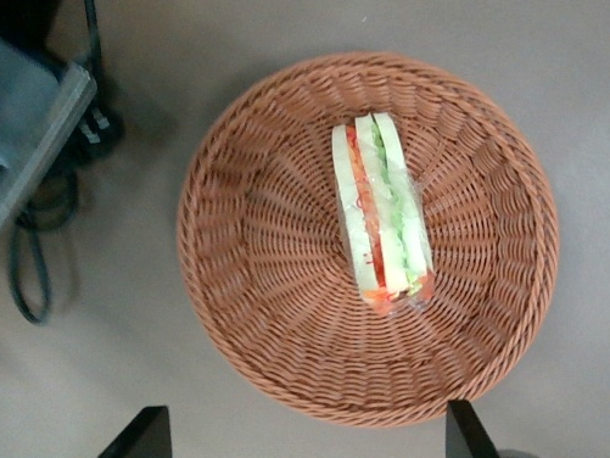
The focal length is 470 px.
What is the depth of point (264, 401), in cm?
46.4
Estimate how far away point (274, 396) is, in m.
0.398
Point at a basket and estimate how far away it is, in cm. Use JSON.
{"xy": [253, 302], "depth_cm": 42.1}
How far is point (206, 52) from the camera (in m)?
0.391
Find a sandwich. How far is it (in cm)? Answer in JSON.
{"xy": [380, 217], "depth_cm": 30.0}
